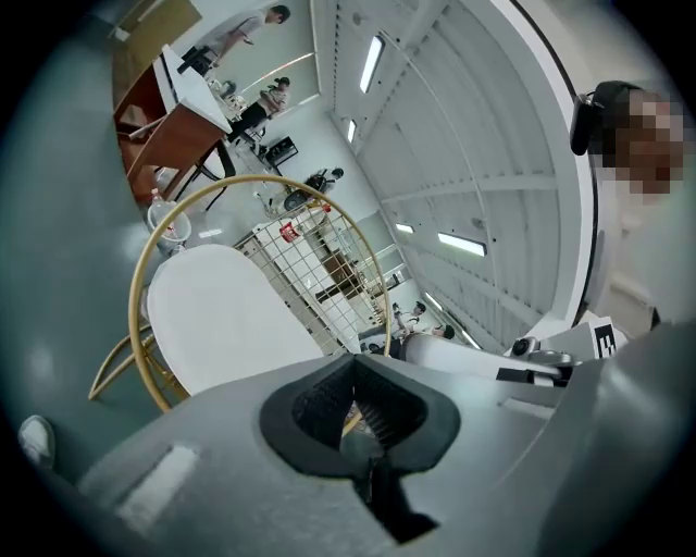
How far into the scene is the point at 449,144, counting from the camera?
about 1657 mm
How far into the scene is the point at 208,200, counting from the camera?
about 1320 mm
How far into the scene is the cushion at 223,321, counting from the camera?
about 229 mm
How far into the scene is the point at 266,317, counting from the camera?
about 332 mm
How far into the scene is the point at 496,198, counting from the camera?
about 1499 mm
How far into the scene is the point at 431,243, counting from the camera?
about 4094 mm
